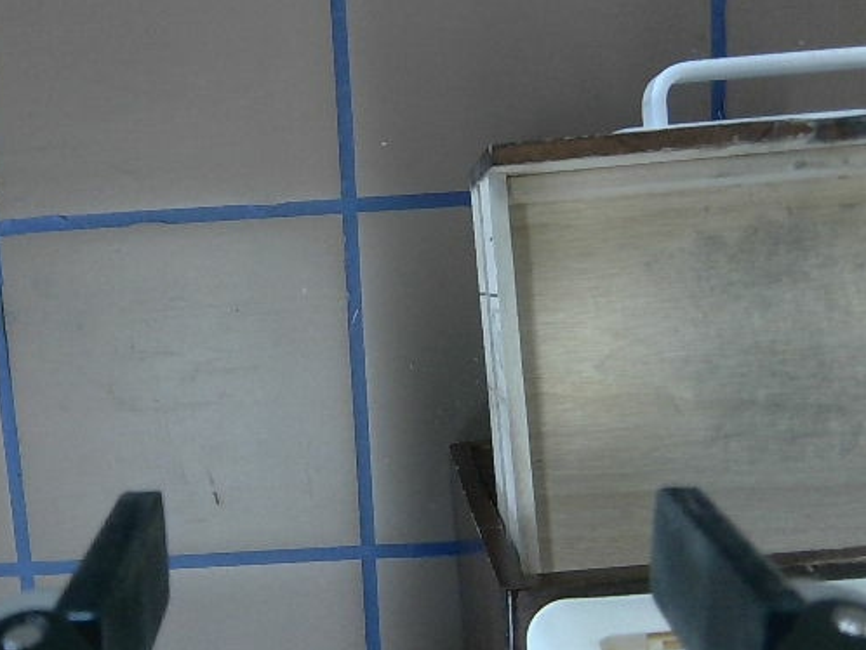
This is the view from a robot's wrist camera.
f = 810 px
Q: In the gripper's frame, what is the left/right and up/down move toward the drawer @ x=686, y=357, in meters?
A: Right 0.154 m; down 0.043 m.
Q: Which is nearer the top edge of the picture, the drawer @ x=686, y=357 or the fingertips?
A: The drawer @ x=686, y=357.
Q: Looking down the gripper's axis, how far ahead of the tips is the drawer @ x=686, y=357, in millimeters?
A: Around 257 mm.
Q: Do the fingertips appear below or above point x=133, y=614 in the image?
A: Above.
